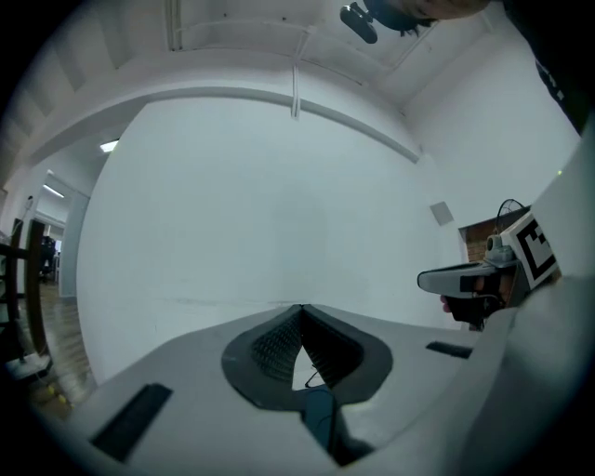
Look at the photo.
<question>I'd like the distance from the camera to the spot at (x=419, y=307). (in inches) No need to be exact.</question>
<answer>about 27 in</answer>
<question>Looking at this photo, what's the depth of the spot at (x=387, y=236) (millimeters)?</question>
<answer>about 692 mm</answer>
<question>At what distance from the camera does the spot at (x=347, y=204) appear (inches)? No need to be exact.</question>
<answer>about 25 in</answer>
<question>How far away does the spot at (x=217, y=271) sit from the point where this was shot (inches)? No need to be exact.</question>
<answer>about 17 in</answer>
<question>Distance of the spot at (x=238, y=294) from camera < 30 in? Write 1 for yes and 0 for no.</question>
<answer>1</answer>
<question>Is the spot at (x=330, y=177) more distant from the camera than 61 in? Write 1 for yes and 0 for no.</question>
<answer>0</answer>
